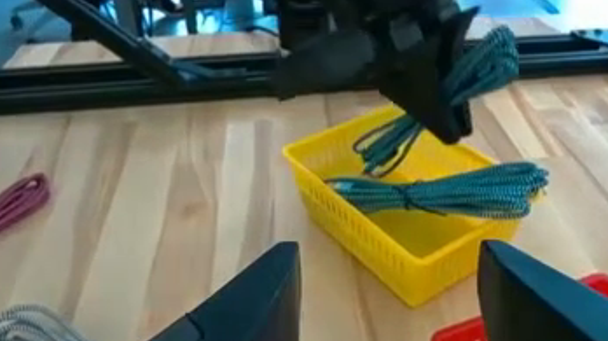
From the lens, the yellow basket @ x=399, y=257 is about 340 millimeters away.
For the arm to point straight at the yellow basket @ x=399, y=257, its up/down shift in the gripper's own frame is 110 millimeters down.
